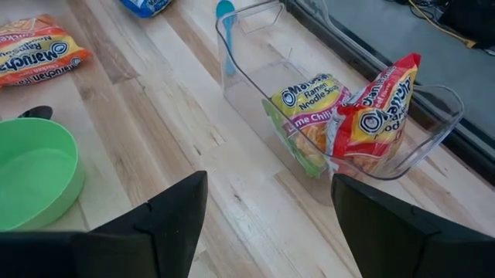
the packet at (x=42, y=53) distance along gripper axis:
26 centimetres
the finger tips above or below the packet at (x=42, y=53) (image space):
Below
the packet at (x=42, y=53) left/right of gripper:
Left
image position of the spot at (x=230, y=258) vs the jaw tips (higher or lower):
Lower
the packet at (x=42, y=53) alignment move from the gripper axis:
29 centimetres to the left; 5 centimetres up
